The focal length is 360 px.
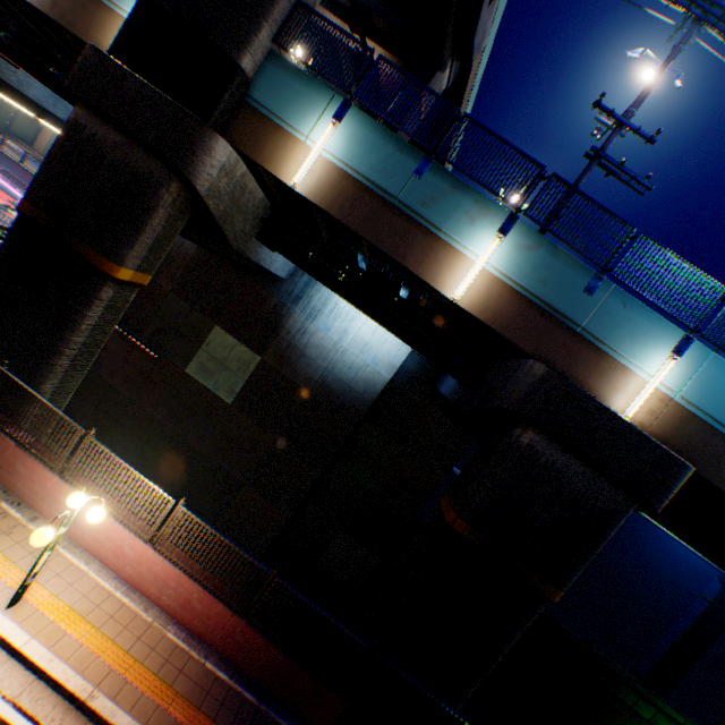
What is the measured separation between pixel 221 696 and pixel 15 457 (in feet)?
21.8

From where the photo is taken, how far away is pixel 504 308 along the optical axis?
913 cm

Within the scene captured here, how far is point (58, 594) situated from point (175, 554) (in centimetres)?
200

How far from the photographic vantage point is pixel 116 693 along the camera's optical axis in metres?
6.19

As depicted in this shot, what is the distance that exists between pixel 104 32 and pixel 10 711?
14.8 metres

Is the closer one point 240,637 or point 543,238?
point 240,637

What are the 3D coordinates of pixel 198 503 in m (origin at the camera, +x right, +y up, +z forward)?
(-8.84, -7.62, 19.58)

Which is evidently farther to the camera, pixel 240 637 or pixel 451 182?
pixel 451 182

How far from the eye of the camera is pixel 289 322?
18.6m

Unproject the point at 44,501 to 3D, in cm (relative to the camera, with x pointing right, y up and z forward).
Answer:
(-696, -304, 795)

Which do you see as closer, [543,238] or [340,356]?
[543,238]

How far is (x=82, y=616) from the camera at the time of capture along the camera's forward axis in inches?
269

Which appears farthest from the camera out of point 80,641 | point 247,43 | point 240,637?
point 247,43

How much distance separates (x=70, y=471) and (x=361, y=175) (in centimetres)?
962

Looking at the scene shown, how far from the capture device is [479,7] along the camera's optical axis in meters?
18.3

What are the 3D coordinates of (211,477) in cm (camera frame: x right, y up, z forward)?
(-811, -617, 1944)

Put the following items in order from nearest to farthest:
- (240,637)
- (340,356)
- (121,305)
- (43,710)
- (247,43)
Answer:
(43,710)
(240,637)
(247,43)
(121,305)
(340,356)

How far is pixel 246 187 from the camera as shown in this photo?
10.8m

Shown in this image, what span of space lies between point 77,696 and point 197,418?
14279 millimetres

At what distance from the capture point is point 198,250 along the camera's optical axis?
1884 cm

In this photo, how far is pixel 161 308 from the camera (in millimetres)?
19203

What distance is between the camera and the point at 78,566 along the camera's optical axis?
757 cm

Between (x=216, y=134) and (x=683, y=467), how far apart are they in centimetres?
1343
